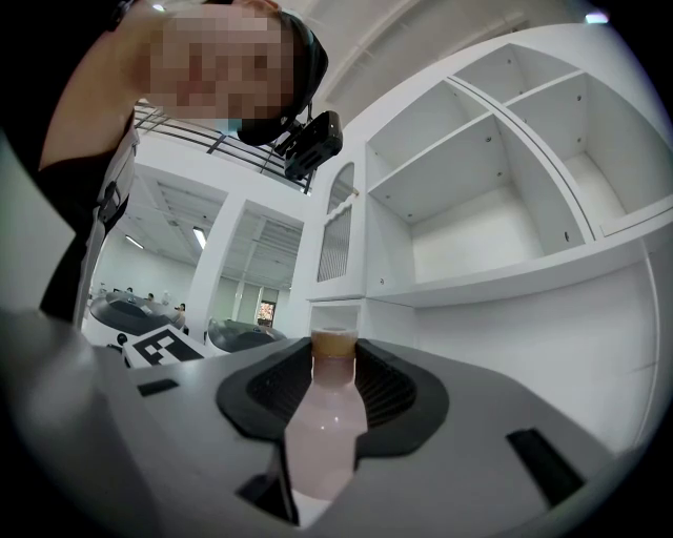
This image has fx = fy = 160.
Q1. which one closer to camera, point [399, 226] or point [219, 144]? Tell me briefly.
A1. From the camera's viewpoint, the closer of point [399, 226] and point [219, 144] is point [399, 226].

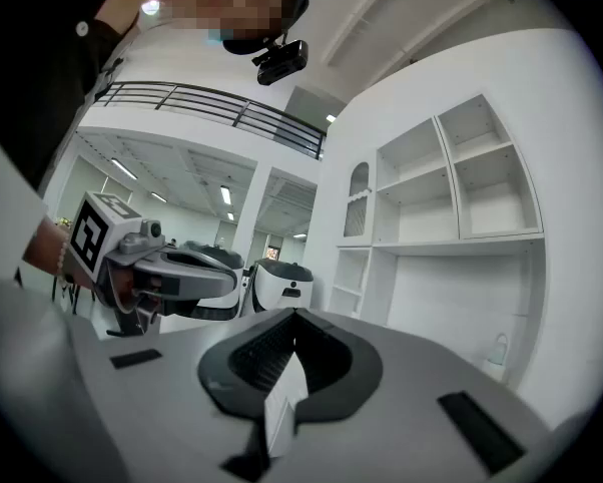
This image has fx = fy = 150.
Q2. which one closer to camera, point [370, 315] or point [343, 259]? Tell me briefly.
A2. From the camera's viewpoint, the closer of point [370, 315] and point [343, 259] is point [370, 315].

